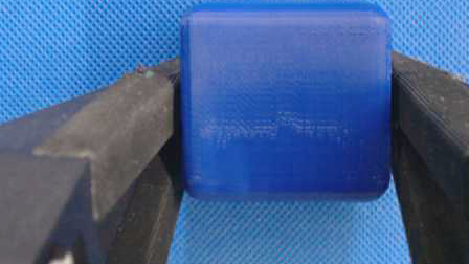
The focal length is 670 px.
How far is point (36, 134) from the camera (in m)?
0.103
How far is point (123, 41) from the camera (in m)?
0.166
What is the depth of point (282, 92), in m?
0.129
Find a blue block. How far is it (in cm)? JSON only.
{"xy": [287, 81], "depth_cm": 12.9}
